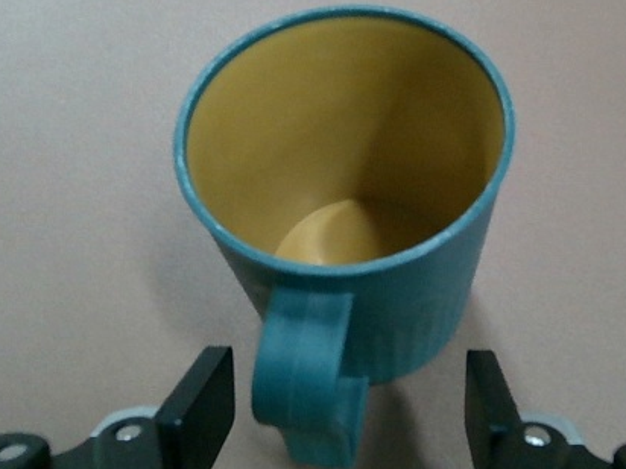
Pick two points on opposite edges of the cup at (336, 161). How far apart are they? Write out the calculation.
Real size: about 10.8 cm
Edge pixels: (258, 419), (384, 8)
Size in the image = sqrt((384 - 258)^2 + (419 - 8)^2) = 430 px
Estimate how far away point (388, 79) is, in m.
0.179
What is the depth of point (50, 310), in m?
0.215
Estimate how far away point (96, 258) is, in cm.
22.7
